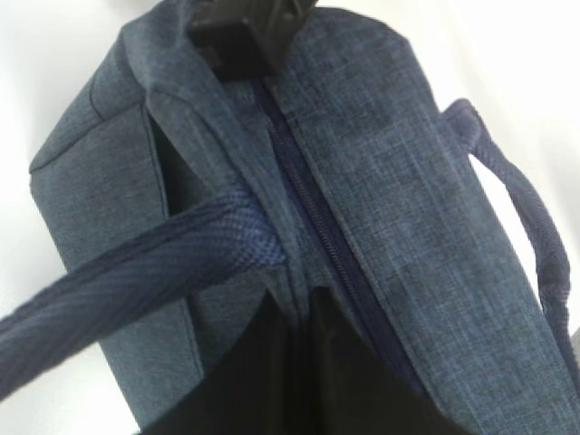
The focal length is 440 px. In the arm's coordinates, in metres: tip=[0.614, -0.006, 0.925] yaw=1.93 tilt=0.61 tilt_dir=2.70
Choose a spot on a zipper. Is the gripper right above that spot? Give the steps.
Zipper: pixel (312, 207)
Spot straight below the gripper: (164, 263)
Offset right in the image ≈ 0.000 m
Offset up in the image ≈ 0.030 m
Image right, in the arm's axes = (cos(yaw), sin(yaw)) = (cos(1.93), sin(1.93)) = (-0.352, 0.936)
Image up, in the arm's axes = (-sin(yaw), cos(yaw)) = (-0.936, -0.352)
Move = offset right · image right + offset up · image up = 0.000 · (-0.352, 0.936) + 0.030 · (-0.936, -0.352) = (-0.028, -0.011) m
Goal = tip + move = (0.614, -0.006) + (-0.028, -0.011) = (0.586, -0.017) m
Distance to move = √((-0.028)² + (-0.011)²) = 0.030 m
Lined up (within 0.02 m)? 0.030 ≥ 0.02, so no
